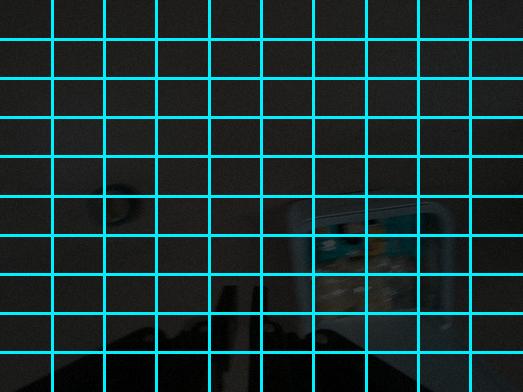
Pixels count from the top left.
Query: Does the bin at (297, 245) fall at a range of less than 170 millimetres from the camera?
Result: No.
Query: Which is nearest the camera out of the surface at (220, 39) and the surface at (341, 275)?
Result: The surface at (341, 275).
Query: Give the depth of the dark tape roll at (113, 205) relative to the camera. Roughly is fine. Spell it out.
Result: Four hundred eight millimetres.
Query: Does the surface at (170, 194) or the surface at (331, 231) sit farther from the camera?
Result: The surface at (170, 194).
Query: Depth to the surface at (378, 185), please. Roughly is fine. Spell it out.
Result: Four hundred nine millimetres.
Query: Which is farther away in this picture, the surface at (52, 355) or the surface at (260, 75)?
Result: The surface at (52, 355).
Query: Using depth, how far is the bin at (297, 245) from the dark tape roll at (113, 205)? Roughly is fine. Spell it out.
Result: Two hundred fifty-four millimetres.
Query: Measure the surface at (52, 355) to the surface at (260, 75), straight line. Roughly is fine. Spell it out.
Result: Four hundred eighty-two millimetres.
